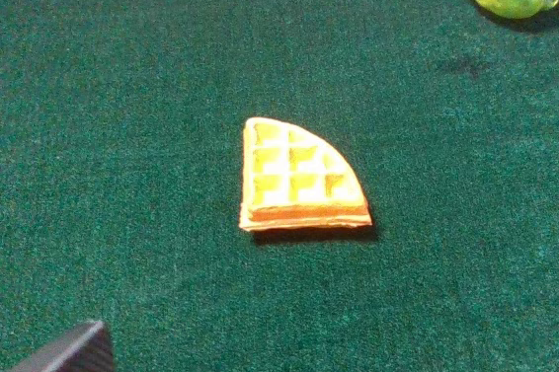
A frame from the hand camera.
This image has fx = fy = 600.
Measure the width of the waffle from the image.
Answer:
Around 3.0 inches, I'd say.
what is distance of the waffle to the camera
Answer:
Its depth is about 15.6 inches.
